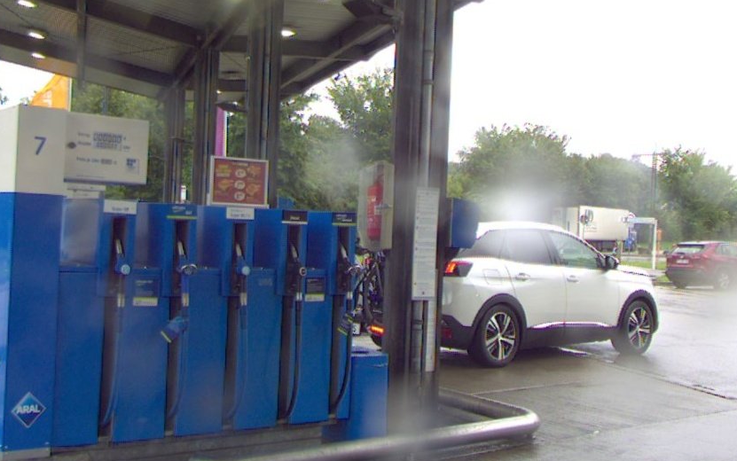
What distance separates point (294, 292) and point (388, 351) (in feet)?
4.25

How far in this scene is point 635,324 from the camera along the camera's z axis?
11.6 meters

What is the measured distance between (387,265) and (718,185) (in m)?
82.5

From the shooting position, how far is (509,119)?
80.3m

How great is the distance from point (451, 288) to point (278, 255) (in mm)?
4212

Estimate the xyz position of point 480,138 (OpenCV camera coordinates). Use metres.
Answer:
(9.82, -7.91, 80.17)

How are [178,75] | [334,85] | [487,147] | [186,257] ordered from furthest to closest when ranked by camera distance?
1. [487,147]
2. [334,85]
3. [178,75]
4. [186,257]

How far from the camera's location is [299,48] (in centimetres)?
1922

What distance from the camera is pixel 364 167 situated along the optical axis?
6466 millimetres

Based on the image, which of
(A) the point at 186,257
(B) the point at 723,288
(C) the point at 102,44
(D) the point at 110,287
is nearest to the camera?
(D) the point at 110,287

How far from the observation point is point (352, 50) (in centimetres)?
1997

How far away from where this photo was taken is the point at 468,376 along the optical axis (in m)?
8.68

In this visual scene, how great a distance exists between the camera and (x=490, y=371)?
909 centimetres

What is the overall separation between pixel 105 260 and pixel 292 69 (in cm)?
1782

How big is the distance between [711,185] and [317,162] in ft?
132

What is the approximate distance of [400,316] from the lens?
652 centimetres

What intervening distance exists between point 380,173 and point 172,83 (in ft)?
58.6

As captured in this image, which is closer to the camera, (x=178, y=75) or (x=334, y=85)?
(x=178, y=75)

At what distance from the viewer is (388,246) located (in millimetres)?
6517

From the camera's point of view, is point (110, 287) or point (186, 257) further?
point (186, 257)

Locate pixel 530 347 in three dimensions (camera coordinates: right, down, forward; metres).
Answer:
(1.91, 1.35, 10.81)

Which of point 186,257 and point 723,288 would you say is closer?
point 186,257

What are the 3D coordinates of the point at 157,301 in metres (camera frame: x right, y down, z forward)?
(-1.23, 0.40, 4.95)
